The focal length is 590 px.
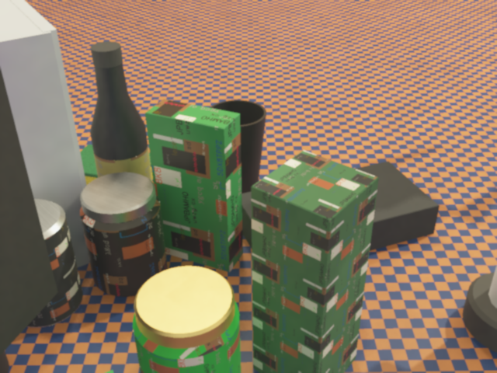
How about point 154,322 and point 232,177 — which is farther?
point 232,177

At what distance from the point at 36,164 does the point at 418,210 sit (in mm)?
418

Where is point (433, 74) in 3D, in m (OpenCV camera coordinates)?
(0.348, -0.209, 1.112)

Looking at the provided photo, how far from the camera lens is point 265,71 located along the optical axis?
3.733 feet

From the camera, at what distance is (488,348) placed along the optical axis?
1.821ft

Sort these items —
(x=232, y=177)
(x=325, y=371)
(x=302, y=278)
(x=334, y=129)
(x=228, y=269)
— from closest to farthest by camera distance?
(x=302, y=278), (x=325, y=371), (x=232, y=177), (x=228, y=269), (x=334, y=129)

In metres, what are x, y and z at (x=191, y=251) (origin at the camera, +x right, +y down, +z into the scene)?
(-0.064, 0.073, 0.662)

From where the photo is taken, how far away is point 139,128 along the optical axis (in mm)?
636

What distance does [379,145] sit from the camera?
0.889 metres

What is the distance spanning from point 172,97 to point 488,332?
67.5 cm

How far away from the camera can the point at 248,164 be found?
0.743 meters

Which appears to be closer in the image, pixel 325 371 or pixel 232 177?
pixel 325 371

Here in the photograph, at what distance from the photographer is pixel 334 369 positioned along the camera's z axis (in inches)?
20.18

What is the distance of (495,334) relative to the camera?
54.3cm

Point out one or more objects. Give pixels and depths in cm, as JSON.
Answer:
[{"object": "jar", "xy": [187, 323], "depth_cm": 41.2}]

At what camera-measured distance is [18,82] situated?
53.5 cm

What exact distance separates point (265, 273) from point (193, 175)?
0.170 metres

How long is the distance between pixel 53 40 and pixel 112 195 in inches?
6.12
